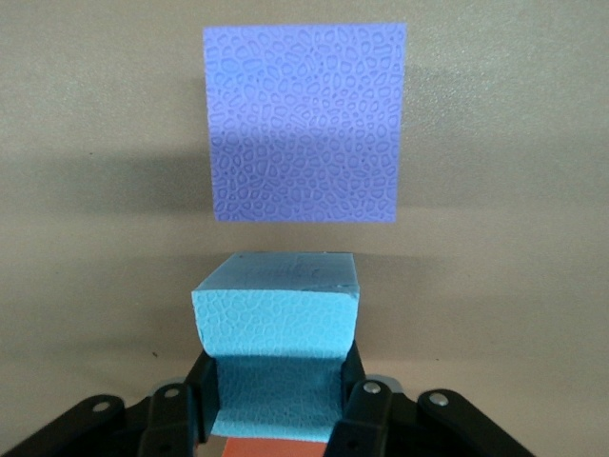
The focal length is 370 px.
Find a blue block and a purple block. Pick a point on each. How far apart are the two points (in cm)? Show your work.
Blue block: pixel (276, 313), depth: about 13.2 cm
Purple block: pixel (305, 97), depth: about 10.7 cm
Gap in the image plane: about 6.9 cm
Depth gap = 13.2 - 10.7 = 2.5 cm
Total distance = sqrt(gap in the image plane^2 + depth gap^2) = sqrt(6.9^2 + 2.5^2) = 7.3 cm
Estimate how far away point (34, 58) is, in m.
0.168
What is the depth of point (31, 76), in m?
0.170
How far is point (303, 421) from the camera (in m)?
0.142
